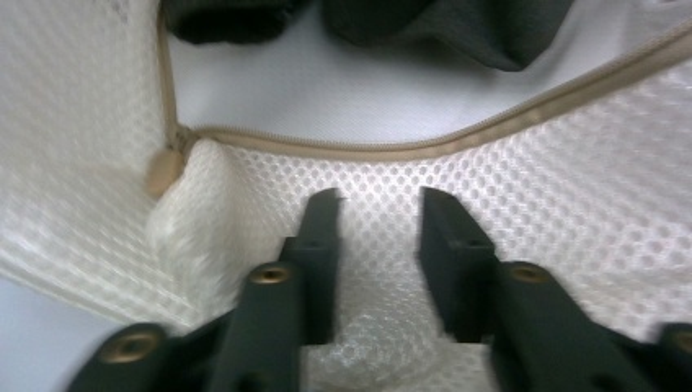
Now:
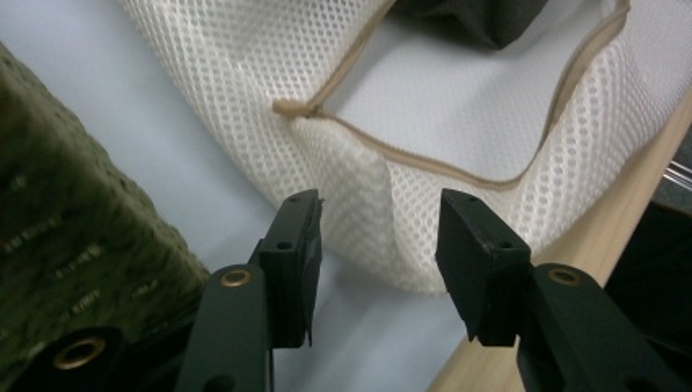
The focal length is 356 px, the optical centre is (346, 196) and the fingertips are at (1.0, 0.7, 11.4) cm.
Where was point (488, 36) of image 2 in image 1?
[499, 51]
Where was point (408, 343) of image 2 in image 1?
out of view
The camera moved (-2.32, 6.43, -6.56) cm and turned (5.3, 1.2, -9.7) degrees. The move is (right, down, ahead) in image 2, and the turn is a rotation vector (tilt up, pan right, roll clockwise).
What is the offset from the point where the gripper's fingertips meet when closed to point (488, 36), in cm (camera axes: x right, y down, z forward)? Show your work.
In image 1: (499, 51)
Lens distortion: small
Corrected for the turn = (499, 51) rotated by (-5.3, -1.2, 9.7) degrees = (505, 115)
Disparity in y = 115 - 36 = 79 px
Pixels from centre = 115 - 196 = -81 px
Depth = (focal length * move down - pixels from centre * move ahead) / disparity = (356 * 6.43 - (-81) * (-6.56)) / 79 = (2289.08 - 531.36) / 79 = 1757.72 / 79 = 22.2 cm
Right of the camera = (x - centre x) * depth / focal length = (488 - 346) * 22.2 / 356 = 8.9 cm
Down from the camera = (y - centre y) * depth / focal length = (36 - 196) * 22.2 / 356 = -10.0 cm
From the fingertips = (right, down, depth) - fingertips = (8.9, -10.0, 22.2) - (1.0, 0.7, 11.4) = (7.9, -10.7, 10.8) cm
Between the fingers? no
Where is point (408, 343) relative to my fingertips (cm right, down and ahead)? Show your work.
In image 1: out of view, so can't triangulate
Estimated depth ~ 12.5 cm
Right of the camera = (x - centre x) * depth / focal length = (408 - 346) * 12.5 / 356 = 2.2 cm
Down from the camera = (y - centre y) * depth / focal length = (343 - 196) * 12.5 / 356 = 5.2 cm
From the fingertips = (right, down, depth) - fingertips = (2.2, 5.2, 12.5) - (1.0, 0.7, 11.4) = (1.2, 4.5, 1.1) cm
Between the fingers? no
